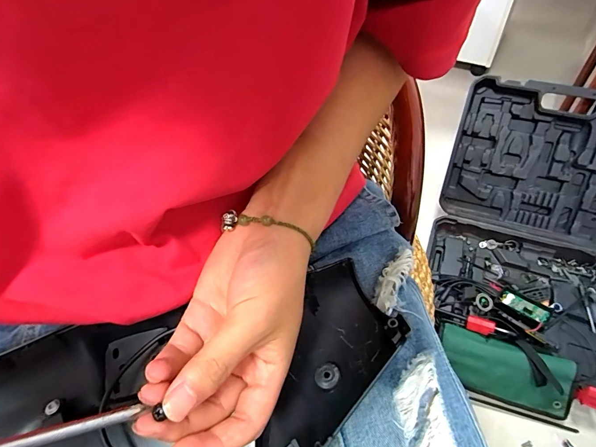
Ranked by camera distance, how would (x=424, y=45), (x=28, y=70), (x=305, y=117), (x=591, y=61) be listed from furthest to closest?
(x=591, y=61) → (x=424, y=45) → (x=305, y=117) → (x=28, y=70)

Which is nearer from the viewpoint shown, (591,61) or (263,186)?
(263,186)

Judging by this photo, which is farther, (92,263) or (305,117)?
(92,263)

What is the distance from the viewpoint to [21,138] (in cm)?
20.1

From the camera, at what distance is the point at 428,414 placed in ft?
0.744

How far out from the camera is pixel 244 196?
26.3 centimetres

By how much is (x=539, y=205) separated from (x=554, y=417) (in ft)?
1.465

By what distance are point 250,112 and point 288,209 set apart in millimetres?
64

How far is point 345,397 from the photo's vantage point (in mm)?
239

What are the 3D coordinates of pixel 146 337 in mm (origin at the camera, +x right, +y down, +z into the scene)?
(-119, 90, 290)

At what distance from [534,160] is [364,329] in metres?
0.753

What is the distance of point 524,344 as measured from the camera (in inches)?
24.86

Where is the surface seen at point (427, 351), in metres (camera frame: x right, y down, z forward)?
(0.095, 0.093, 0.252)

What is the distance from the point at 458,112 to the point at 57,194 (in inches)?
56.92

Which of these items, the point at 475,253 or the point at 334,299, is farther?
the point at 475,253

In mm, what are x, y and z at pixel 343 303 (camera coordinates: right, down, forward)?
(38, 65, 287)

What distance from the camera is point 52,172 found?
0.724 feet

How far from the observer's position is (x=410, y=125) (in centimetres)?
40.4

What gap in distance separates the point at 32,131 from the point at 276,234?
14.1 cm

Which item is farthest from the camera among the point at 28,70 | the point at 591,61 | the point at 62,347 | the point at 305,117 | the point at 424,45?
the point at 591,61

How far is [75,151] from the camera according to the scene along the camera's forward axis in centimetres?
21.5

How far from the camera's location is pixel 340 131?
0.249 metres

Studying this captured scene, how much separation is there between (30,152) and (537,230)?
933 mm
